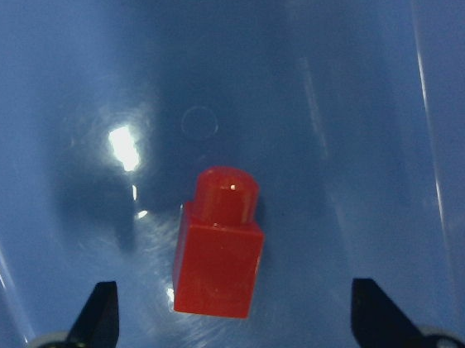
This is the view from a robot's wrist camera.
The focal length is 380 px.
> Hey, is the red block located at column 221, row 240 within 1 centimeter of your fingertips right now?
no
